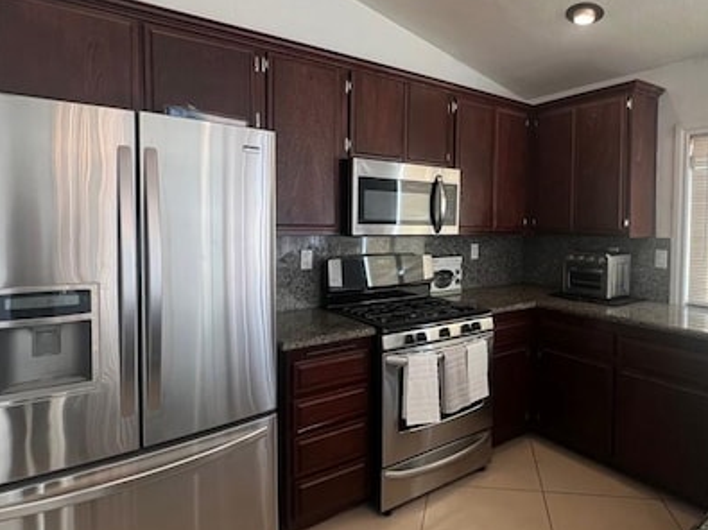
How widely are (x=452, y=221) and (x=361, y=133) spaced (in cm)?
81

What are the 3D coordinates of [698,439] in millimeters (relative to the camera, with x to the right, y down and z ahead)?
(1731, 875, 2064)

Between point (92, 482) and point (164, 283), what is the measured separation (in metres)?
0.63

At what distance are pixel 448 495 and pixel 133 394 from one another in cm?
169

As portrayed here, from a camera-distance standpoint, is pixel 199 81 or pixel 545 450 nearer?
pixel 199 81

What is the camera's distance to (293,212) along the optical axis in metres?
2.39

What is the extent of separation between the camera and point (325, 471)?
7.32ft

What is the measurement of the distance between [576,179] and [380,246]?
4.69 ft

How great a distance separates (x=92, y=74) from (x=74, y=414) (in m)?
1.26

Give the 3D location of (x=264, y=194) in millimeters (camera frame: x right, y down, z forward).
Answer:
(-322, -280, 1798)

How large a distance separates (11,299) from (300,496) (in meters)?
1.40

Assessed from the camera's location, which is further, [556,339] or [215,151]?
[556,339]

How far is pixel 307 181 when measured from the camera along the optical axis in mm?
2405

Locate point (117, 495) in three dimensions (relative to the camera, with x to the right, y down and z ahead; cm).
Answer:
(-72, 72, 161)

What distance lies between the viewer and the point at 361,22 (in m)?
2.78

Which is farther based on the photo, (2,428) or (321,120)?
(321,120)

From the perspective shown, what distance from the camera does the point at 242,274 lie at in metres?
1.78

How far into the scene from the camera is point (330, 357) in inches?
86.1

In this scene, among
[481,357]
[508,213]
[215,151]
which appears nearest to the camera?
[215,151]

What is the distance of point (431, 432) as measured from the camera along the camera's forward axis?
7.80 ft

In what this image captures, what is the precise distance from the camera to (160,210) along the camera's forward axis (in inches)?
63.3

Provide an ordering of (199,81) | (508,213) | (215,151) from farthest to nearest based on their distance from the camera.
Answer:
(508,213)
(199,81)
(215,151)

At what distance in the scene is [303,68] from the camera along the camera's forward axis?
2330mm
